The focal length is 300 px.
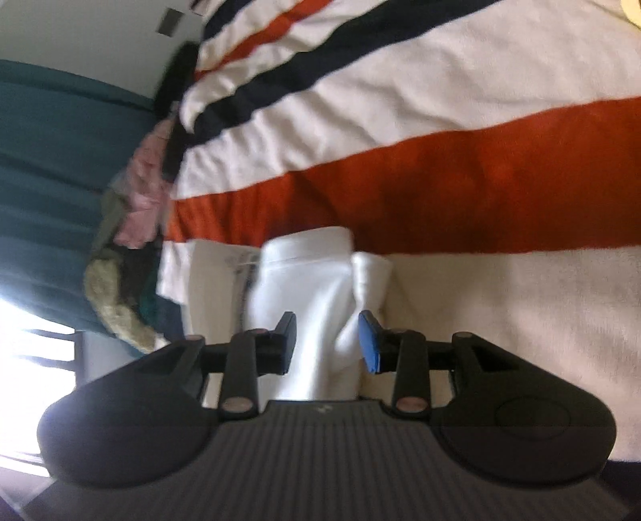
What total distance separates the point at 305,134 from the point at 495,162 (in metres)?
0.201

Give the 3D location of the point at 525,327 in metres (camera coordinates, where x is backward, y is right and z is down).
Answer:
(-0.136, 0.110, 0.043)

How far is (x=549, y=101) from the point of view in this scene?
4.95 inches

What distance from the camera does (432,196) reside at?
19.1cm

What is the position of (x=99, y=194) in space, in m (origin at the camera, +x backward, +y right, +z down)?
(-1.269, -1.232, -0.303)

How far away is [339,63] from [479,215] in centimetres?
22.1

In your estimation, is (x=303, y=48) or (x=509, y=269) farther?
(x=303, y=48)

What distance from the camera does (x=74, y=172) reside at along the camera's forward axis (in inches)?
45.76

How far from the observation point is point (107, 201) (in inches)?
46.28

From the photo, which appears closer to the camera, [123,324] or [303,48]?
[303,48]

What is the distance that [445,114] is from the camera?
18.4cm

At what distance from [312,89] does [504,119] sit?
0.724 ft

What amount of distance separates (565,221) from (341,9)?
0.348 meters

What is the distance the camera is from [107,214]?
1.159m

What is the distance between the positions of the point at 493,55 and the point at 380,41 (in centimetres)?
12.1

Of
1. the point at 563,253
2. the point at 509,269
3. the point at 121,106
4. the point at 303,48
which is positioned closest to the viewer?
the point at 563,253

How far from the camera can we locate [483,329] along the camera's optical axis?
0.506 feet

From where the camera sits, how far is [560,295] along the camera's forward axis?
0.123m

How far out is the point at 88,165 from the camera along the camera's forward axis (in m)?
1.221

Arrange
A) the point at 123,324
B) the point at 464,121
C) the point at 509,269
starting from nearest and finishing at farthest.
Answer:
the point at 509,269 → the point at 464,121 → the point at 123,324

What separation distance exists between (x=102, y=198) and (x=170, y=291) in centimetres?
124.1

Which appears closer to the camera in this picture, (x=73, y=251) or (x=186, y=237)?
(x=186, y=237)

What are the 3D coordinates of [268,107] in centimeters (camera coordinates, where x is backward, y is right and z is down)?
(-36.3, -7.7, -19.0)
